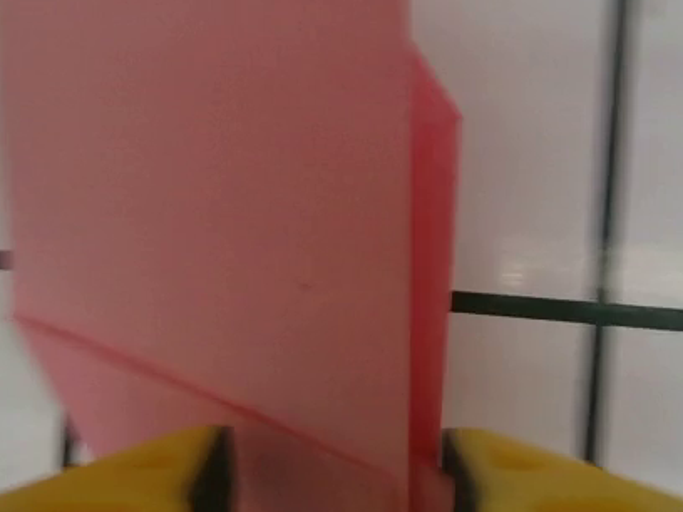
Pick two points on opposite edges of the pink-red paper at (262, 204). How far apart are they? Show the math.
True size ≈ 8.8 cm
Edges: (10, 230), (452, 186)
Apparent size = sqrt((452 - 10)^2 + (230 - 186)^2) = 444 px
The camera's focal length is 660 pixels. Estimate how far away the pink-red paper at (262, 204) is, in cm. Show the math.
Depth = focal length * true size / apparent size = 660 * 8.8 / 444 = 13.1 cm
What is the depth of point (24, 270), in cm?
13.3
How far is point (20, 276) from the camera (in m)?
0.13
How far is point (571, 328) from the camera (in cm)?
11.9
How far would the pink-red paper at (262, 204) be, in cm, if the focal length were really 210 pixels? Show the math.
Depth = focal length * true size / apparent size = 210 * 8.8 / 444 = 4.2 cm
